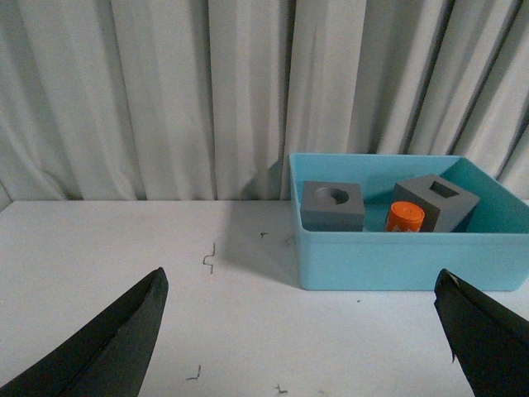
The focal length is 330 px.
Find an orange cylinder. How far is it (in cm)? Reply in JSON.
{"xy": [405, 215], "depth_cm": 45.7}
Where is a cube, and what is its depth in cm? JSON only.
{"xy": [449, 204], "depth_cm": 46.9}
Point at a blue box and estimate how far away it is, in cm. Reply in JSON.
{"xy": [372, 260], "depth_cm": 40.5}
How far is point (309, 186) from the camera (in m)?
0.499
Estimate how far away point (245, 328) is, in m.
0.393
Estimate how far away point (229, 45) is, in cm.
46.5
